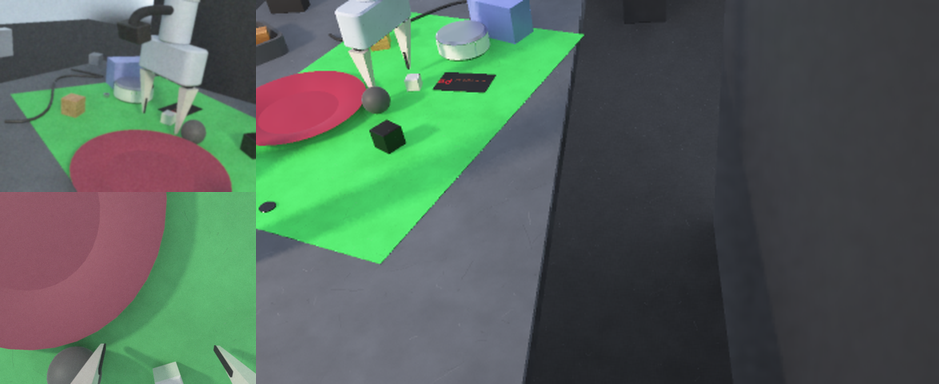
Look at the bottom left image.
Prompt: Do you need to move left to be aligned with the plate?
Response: Yes

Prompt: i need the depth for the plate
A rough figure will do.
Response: 16 centimetres

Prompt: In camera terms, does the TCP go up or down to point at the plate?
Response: Up

